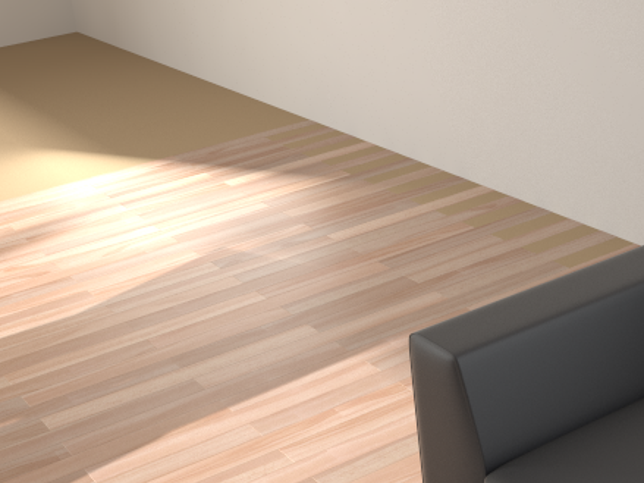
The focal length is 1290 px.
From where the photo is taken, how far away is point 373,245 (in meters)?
4.50

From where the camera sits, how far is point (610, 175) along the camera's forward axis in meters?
4.25

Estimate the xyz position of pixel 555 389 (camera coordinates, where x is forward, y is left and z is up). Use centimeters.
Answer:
(231, -42, -27)

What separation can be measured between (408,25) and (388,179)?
2.03 feet

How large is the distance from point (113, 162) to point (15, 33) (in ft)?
10.2

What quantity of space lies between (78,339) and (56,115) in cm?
285

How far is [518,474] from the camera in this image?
7.17 ft

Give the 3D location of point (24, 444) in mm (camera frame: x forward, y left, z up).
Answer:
(3502, 774, -526)

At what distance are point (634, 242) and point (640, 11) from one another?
799mm

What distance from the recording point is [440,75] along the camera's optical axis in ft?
16.4

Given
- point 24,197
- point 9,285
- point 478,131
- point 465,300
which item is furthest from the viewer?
point 24,197

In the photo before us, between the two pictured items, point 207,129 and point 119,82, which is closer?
point 207,129

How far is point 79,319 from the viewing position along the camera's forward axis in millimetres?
4221

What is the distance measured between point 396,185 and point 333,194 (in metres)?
0.25

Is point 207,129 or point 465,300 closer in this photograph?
point 465,300

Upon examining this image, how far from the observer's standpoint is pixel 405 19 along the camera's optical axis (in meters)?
5.10

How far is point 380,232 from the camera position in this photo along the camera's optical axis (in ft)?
15.1

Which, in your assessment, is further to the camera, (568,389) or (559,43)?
(559,43)

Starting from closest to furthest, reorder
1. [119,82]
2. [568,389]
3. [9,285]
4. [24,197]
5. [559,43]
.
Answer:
1. [568,389]
2. [559,43]
3. [9,285]
4. [24,197]
5. [119,82]

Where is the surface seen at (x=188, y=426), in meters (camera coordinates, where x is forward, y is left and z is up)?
(3.47, 0.35, -0.48)

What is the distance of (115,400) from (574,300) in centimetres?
169

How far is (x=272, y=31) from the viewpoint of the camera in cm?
617

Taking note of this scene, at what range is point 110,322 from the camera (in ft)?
13.7
